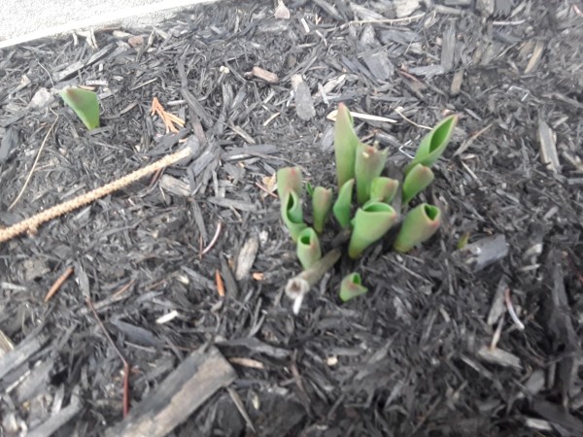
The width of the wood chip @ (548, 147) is 0.014 metres.
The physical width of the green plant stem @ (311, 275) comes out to 0.012 metres.
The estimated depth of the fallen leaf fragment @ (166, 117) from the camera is 0.684 metres.
